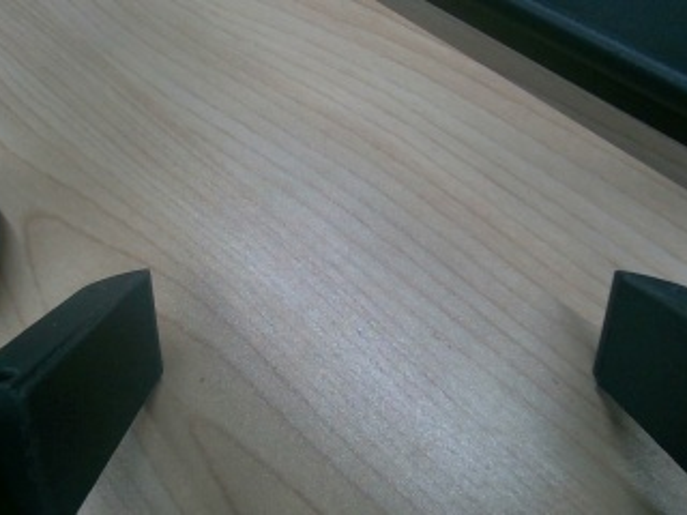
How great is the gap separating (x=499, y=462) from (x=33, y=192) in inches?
5.02

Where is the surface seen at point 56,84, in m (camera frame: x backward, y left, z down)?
(-0.137, 0.086, -0.052)

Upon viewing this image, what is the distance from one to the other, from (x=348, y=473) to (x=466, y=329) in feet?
0.129

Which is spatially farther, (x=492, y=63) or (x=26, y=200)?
(x=492, y=63)

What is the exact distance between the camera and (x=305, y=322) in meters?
0.103

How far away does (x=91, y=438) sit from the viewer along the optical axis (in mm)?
65

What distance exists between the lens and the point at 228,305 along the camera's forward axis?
0.105 metres

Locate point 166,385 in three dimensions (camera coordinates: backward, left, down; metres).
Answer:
(-0.096, 0.037, 0.027)

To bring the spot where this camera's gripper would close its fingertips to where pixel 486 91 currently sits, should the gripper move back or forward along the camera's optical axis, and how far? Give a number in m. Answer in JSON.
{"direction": "forward", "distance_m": 0.026}

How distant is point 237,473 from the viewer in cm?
8.9

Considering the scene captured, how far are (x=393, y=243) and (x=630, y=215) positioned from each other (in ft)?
0.199

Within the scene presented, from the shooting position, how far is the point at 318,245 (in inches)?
4.44

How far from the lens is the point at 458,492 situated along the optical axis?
0.289 ft

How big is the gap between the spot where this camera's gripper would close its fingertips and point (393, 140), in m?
0.043

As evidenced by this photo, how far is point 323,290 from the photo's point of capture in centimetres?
10.7

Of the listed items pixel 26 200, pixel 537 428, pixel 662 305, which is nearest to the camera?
pixel 662 305

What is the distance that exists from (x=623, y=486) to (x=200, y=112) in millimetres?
134

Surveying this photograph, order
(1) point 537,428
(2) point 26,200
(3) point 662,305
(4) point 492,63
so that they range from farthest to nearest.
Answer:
(4) point 492,63 > (2) point 26,200 > (1) point 537,428 > (3) point 662,305

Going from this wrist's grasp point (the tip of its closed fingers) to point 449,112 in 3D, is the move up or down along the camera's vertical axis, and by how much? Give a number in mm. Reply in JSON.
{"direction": "up", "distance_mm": 48}

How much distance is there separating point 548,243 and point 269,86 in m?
0.089

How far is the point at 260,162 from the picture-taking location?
125mm

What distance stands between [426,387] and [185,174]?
0.080m

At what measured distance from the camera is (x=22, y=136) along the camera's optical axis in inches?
5.02

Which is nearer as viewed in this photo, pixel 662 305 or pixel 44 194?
pixel 662 305

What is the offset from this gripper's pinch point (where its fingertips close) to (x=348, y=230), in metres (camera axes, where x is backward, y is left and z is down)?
(-0.003, 0.005, -0.013)

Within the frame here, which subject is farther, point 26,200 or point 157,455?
point 26,200

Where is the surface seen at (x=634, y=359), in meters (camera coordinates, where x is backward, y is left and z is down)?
(-0.077, -0.047, 0.017)
